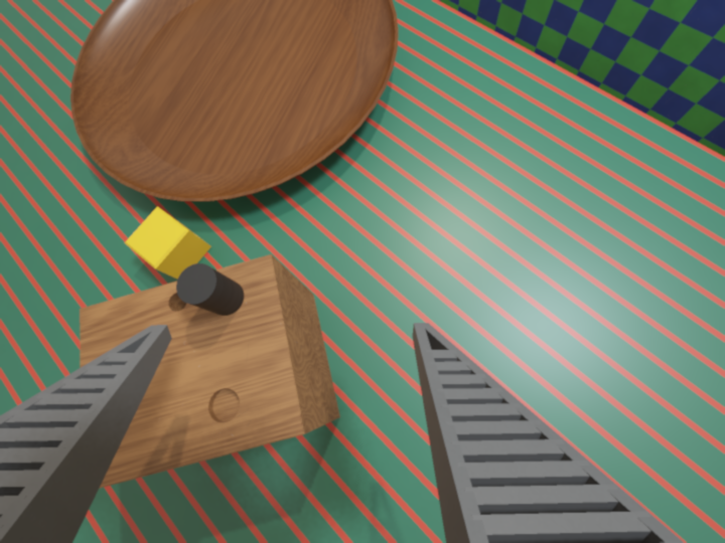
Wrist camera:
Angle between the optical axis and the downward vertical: 18 deg
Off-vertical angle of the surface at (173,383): 90 deg
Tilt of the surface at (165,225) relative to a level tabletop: 0 deg
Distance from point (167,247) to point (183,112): 13 centimeters
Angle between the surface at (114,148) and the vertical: 59 deg
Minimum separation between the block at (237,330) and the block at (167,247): 3 centimeters
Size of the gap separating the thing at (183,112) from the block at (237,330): 7 centimeters
